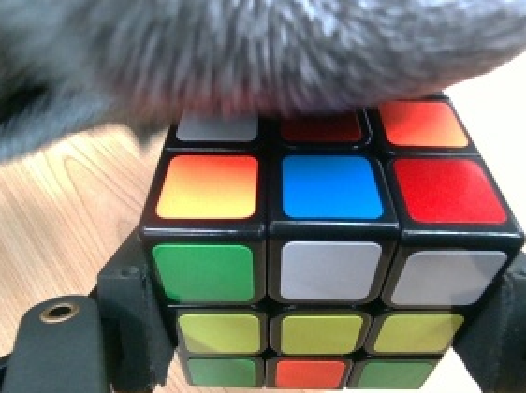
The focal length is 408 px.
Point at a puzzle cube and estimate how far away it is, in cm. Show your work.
Location: (330, 253)
Opposite edges: (152, 265), (522, 233)
Apparent size = sqrt((522 - 152)^2 + (265 - 233)^2) = 371 px
Actual size: about 6.1 cm
Depth = focal length * actual size / apparent size = 408 * 6.1 / 371 = 6.7 cm
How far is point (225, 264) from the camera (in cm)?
6.9
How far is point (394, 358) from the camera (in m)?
0.089
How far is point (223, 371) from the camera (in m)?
0.092
